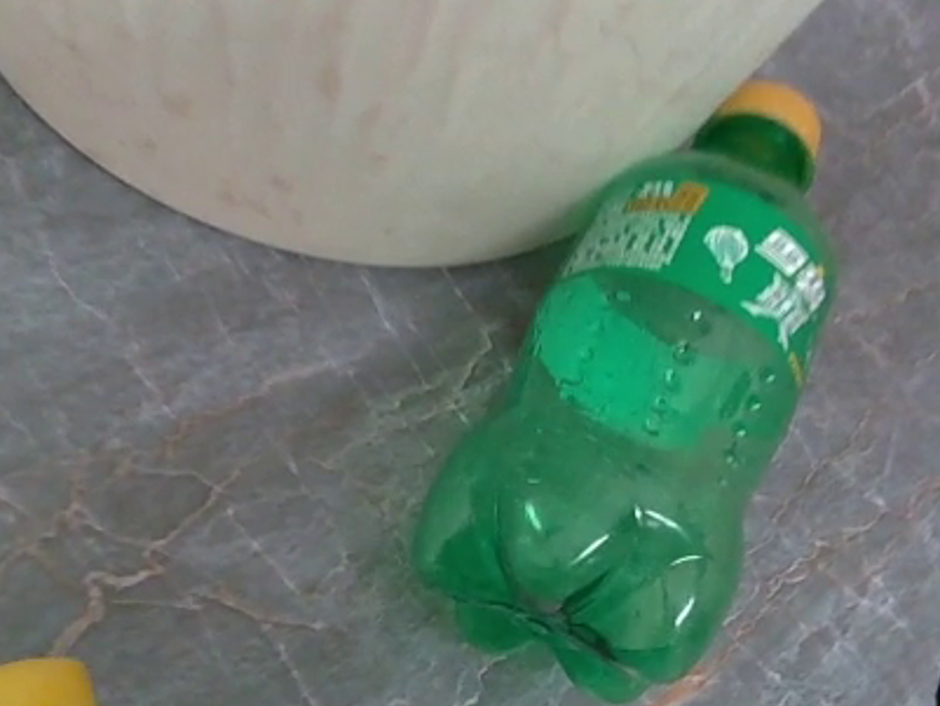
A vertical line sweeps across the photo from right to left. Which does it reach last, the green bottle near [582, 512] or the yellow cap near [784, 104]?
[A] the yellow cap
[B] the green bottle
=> B
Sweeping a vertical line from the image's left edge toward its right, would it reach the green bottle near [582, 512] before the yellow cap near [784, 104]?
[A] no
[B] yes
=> B
